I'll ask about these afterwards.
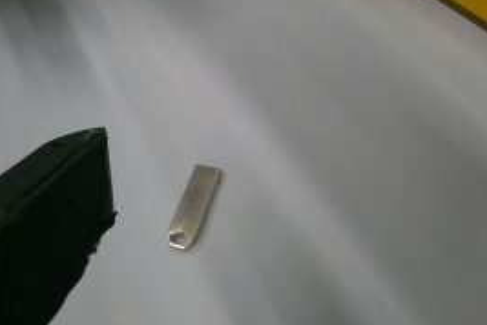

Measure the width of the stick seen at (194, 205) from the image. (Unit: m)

0.014 m

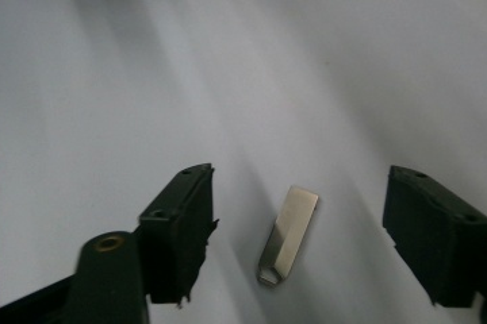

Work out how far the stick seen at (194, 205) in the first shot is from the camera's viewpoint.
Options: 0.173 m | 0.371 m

0.173 m

